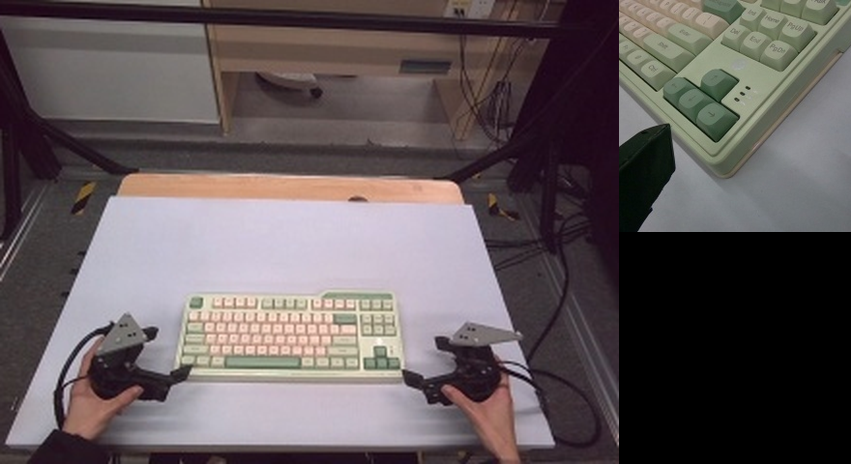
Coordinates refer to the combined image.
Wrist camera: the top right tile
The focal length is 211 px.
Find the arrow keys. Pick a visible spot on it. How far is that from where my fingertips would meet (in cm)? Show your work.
Where the fingertips would meet: pixel (772, 128), depth ≈ 11.2 cm
Arrow keys: pixel (698, 99), depth ≈ 12.3 cm
Forward = object depth − fingertip depth = 12.3 − 11.2 = 1.1 cm
Right of the fingertips ≈ -4.2 cm
Down from the fingertips ≈ -1.6 cm
Distance = √(forward² + right² + down²) = √(1.1² + (-4.2)² + (-1.6)²) = 4.6 cm
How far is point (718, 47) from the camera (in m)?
0.151
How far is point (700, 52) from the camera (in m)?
0.152
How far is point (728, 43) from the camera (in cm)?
14.8
